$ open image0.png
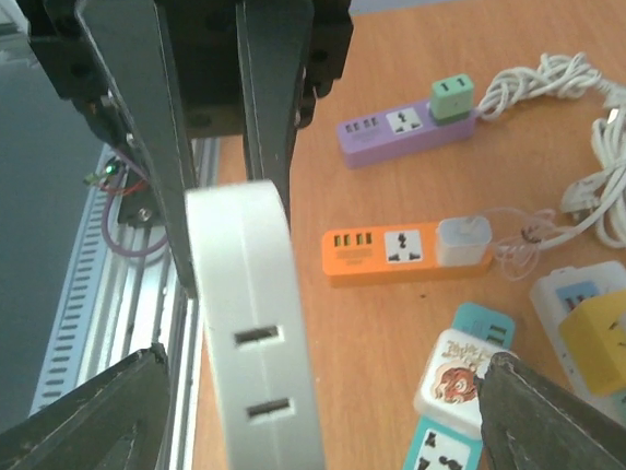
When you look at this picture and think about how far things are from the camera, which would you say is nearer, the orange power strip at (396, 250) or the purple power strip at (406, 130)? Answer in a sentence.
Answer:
Between the orange power strip at (396, 250) and the purple power strip at (406, 130), the lens is nearest to the orange power strip.
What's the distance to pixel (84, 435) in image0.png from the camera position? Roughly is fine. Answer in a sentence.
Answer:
Along the camera's viewing axis, pixel (84, 435) in image0.png is 64 millimeters out.
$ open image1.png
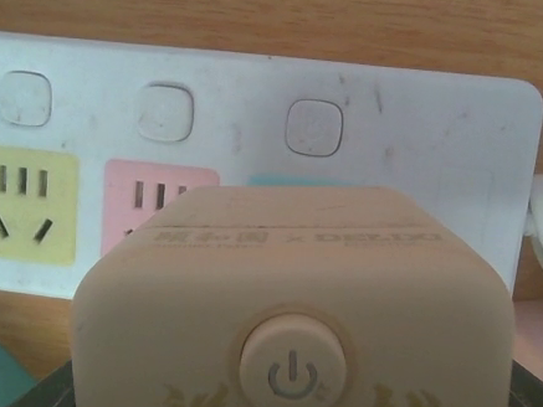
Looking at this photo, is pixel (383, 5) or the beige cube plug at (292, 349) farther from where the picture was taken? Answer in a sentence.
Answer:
Between pixel (383, 5) and the beige cube plug at (292, 349), the object deeper in the scene is pixel (383, 5).
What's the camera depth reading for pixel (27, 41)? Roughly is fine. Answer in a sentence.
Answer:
The photo places pixel (27, 41) at a depth of 140 millimeters.
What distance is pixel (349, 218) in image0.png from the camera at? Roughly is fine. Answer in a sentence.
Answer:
Measured from the camera, pixel (349, 218) in image0.png is 472 millimeters away.
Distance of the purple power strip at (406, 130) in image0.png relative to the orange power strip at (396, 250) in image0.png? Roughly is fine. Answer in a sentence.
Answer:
Between the orange power strip at (396, 250) in image0.png and the purple power strip at (406, 130) in image0.png, the distance is 154 millimeters.
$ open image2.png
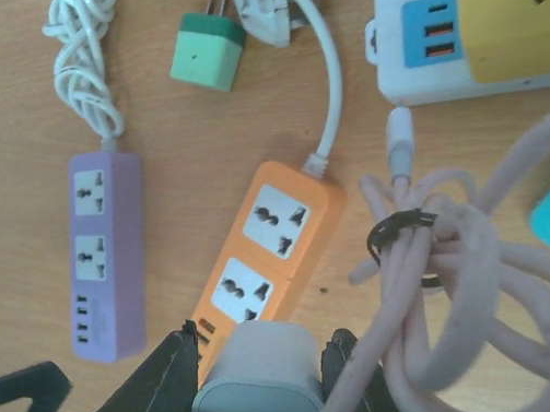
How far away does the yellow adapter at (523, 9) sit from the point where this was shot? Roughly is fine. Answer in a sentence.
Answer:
From the lens, the yellow adapter at (523, 9) is about 141 millimeters away.
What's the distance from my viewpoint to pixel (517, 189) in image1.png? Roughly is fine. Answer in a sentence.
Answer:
The distance from the camera to pixel (517, 189) in image1.png is 129 millimeters.
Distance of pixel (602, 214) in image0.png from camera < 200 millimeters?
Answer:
no
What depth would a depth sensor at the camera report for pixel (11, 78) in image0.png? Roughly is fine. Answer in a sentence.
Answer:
The range from the camera to pixel (11, 78) in image0.png is 704 millimeters.
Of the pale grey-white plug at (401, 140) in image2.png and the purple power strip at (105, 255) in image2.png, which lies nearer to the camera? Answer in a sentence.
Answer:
Of the purple power strip at (105, 255) in image2.png and the pale grey-white plug at (401, 140) in image2.png, the one nearer the lens is the pale grey-white plug.
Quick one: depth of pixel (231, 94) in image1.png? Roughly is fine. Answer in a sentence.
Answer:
From the look of it, pixel (231, 94) in image1.png is 134 millimeters from the camera.
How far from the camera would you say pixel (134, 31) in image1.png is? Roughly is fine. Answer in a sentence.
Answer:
The depth of pixel (134, 31) in image1.png is 163 millimeters.
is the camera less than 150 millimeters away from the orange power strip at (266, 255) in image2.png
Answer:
no
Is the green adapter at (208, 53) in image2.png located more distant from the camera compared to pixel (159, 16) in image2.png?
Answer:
no
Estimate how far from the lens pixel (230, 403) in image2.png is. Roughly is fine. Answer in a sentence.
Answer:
Pixel (230, 403) in image2.png sits 79 millimeters from the camera.
